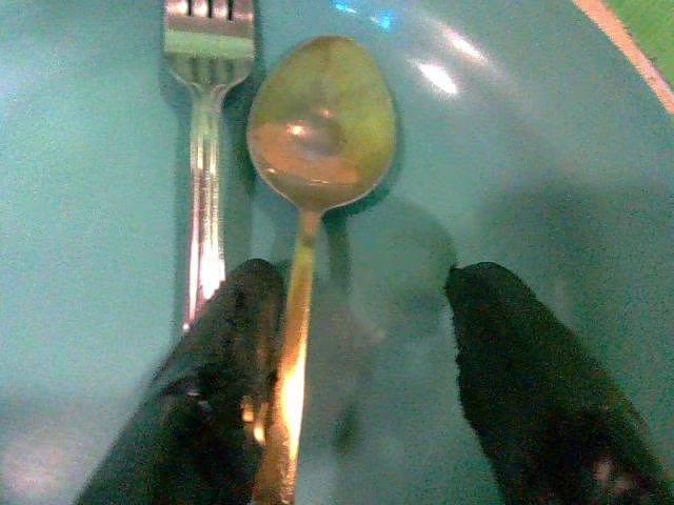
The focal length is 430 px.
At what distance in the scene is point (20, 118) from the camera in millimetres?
101

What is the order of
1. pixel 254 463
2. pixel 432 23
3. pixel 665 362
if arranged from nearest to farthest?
pixel 254 463 → pixel 665 362 → pixel 432 23

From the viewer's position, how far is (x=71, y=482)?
0.085 meters

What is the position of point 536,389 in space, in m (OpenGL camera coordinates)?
(0.031, -0.022, -0.065)

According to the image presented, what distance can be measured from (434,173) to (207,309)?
0.227 feet

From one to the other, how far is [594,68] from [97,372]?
0.460 feet

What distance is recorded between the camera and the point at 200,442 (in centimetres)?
6.1

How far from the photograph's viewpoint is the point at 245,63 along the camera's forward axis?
0.356 ft

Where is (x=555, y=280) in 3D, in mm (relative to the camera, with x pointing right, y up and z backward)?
(56, -8, -108)

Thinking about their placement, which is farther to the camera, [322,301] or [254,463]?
[322,301]

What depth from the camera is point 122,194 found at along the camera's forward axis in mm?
104

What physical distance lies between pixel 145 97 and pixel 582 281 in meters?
0.121

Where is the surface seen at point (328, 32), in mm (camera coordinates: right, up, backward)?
(-2, 58, -115)

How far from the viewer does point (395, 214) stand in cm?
11.2

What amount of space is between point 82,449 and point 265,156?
76 millimetres

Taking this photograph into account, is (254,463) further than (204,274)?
No

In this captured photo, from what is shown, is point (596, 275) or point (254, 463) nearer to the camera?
point (254, 463)

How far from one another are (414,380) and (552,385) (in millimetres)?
42

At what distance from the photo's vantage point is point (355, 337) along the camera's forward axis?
0.103 m

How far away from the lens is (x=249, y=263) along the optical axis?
96 mm

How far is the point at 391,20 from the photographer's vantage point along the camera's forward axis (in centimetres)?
11.5

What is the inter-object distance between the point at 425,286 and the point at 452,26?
7.0 cm

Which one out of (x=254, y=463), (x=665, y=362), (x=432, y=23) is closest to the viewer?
(x=254, y=463)
